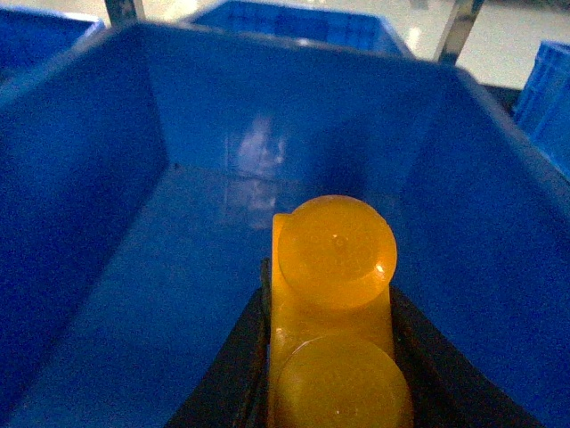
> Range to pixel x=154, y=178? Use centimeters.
43.0 centimeters
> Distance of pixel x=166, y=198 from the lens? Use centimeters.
42.5 centimeters
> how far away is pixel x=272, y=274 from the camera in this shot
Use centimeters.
8.6 centimeters
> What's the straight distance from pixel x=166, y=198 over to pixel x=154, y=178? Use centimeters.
3.0 centimeters
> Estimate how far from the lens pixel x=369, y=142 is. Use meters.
0.422 meters
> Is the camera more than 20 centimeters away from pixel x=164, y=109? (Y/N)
Y
